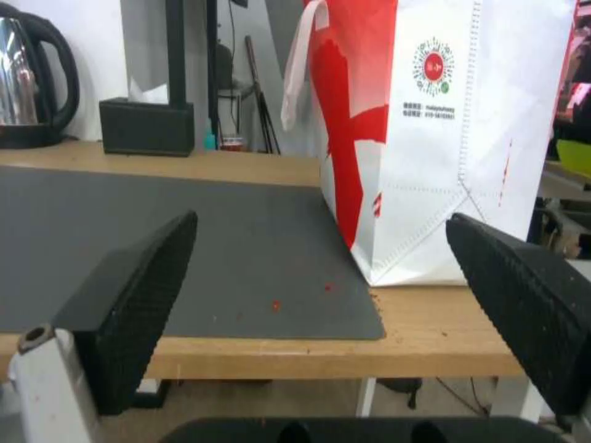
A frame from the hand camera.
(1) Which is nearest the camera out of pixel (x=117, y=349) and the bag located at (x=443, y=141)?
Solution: Pixel (x=117, y=349)
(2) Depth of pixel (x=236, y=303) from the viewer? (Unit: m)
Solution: 0.314 m
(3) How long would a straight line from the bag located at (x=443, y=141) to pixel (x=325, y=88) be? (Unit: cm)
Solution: 14.3 cm
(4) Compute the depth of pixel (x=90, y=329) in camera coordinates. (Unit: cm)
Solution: 6.5 cm
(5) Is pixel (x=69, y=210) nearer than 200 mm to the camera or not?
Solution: No
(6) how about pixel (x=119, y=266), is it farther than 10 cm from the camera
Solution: No
